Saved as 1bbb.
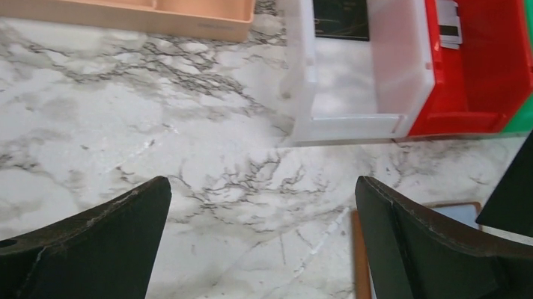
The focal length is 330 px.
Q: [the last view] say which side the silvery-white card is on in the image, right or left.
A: right
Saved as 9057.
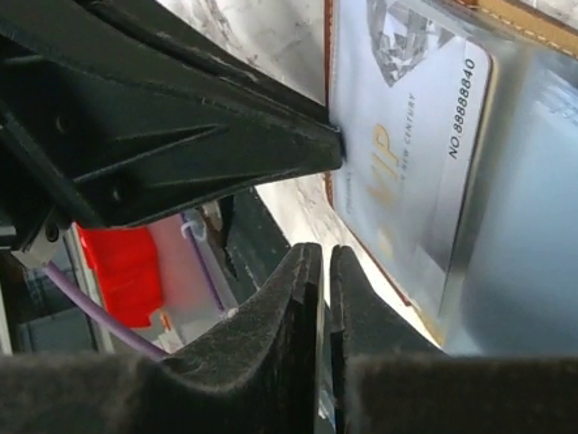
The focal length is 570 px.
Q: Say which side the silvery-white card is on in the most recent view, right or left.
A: right
